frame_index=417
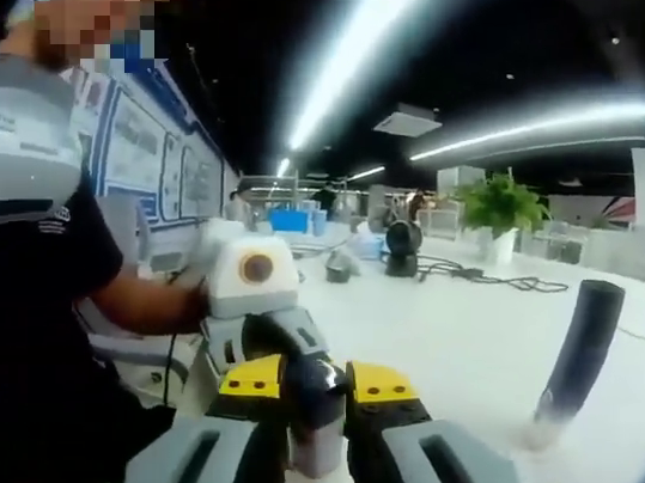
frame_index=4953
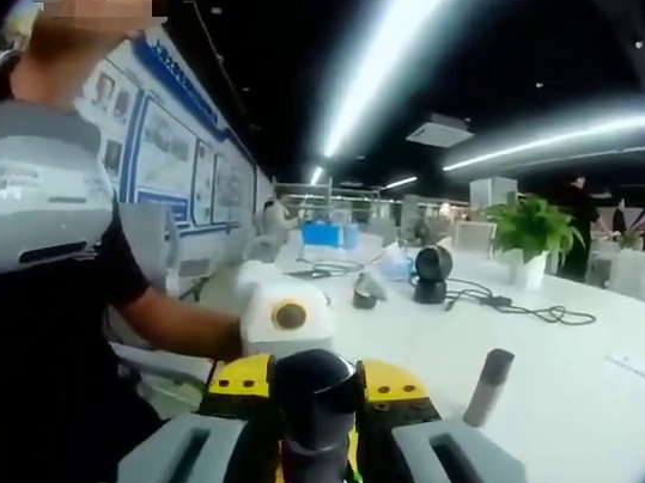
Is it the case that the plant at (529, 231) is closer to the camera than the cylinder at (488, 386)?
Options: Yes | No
No
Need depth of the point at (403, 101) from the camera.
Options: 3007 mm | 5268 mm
3007 mm
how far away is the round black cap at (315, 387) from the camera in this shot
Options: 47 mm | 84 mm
84 mm
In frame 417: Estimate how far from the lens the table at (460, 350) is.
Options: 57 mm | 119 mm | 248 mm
248 mm
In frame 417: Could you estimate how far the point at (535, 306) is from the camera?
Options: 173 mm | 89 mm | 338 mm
338 mm
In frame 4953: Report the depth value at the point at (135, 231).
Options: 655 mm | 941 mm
941 mm
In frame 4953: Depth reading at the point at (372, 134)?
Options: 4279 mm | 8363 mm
4279 mm
